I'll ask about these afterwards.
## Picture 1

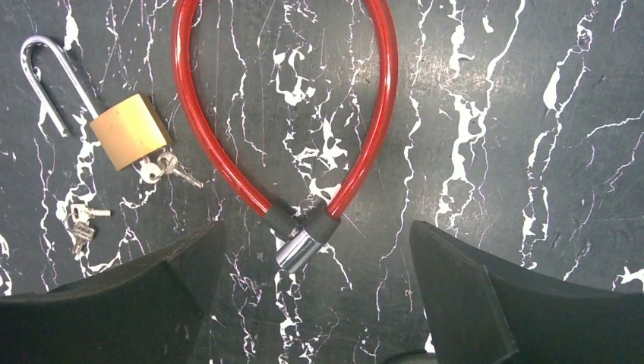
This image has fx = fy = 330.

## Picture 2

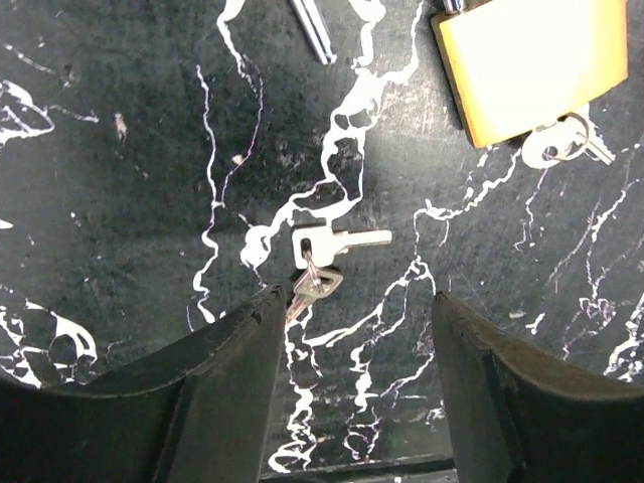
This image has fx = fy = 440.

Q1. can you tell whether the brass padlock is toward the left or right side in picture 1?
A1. left

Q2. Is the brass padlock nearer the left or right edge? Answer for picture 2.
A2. right

